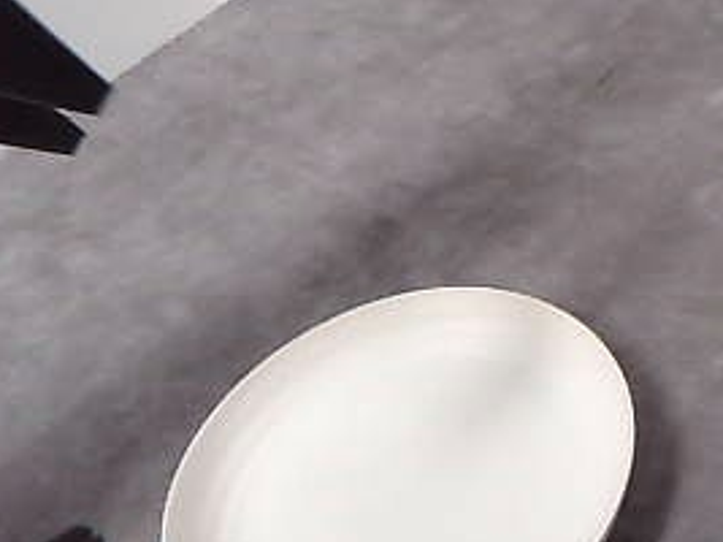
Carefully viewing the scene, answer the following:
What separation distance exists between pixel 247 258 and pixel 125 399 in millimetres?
103

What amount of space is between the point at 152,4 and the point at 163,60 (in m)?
0.646

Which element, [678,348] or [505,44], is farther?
[505,44]

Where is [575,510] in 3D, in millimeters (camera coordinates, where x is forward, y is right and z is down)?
(474, 84, 95)

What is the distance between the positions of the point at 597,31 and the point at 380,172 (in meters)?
0.165

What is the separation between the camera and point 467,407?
541 millimetres

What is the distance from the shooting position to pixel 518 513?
1.593 ft

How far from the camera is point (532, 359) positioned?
54.3 cm

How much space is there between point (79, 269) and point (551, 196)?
27.5cm

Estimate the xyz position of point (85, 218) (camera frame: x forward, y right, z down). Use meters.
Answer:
(0.766, -0.162, -0.032)

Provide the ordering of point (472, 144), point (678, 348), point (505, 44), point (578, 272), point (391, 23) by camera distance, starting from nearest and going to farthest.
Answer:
point (678, 348) → point (578, 272) → point (472, 144) → point (505, 44) → point (391, 23)

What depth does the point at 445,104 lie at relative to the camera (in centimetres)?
73.3

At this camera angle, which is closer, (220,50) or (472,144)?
(472,144)

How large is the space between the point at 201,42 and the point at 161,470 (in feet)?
1.291

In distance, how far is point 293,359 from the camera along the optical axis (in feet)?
1.910

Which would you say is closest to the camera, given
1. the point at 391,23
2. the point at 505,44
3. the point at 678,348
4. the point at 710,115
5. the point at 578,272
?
the point at 678,348

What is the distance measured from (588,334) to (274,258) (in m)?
0.212

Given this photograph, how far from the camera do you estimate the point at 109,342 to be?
669 mm

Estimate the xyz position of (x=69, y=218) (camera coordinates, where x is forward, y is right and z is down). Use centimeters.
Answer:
(77.2, -17.3, -3.2)

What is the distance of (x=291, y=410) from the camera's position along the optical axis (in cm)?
57.2

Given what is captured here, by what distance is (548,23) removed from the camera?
30.07 inches

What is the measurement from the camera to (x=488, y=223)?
0.639m

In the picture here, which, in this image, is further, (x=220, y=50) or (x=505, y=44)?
(x=220, y=50)
